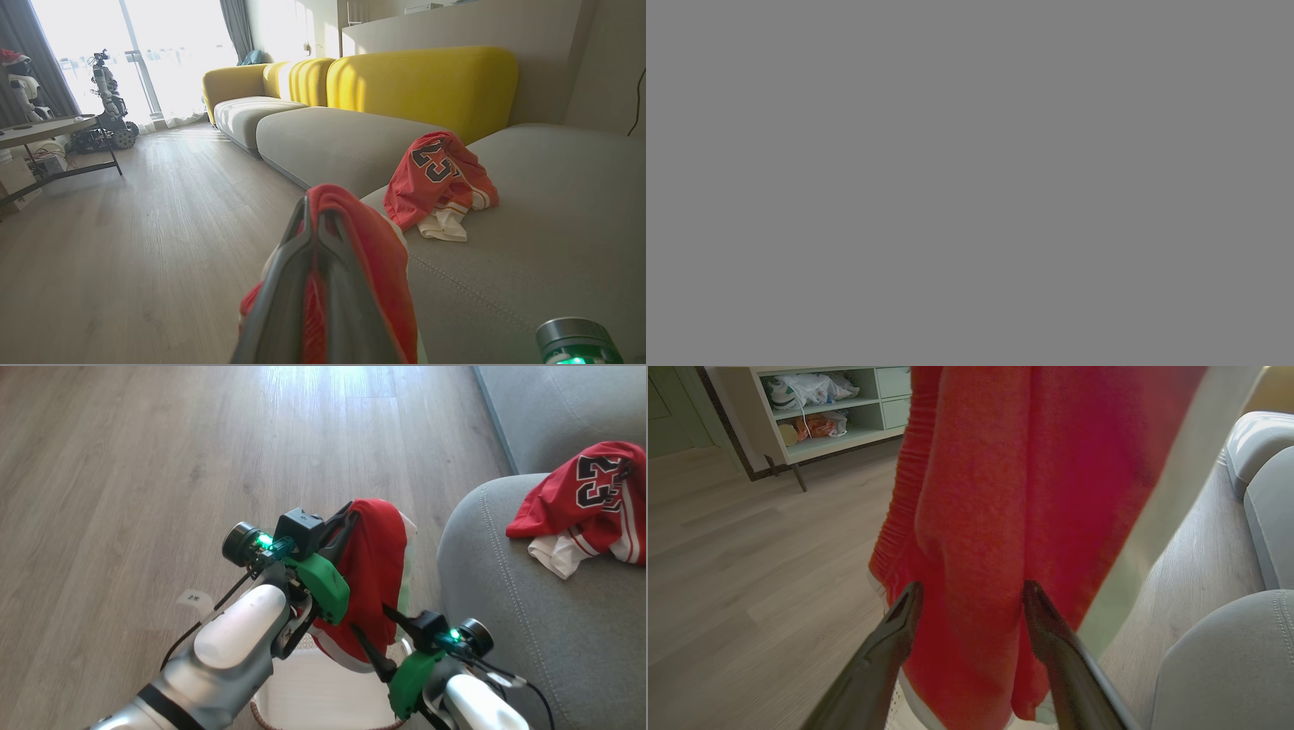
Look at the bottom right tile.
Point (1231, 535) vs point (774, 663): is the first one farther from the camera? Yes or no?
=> yes
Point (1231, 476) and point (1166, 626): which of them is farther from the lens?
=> point (1231, 476)
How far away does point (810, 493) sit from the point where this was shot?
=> 1235 mm
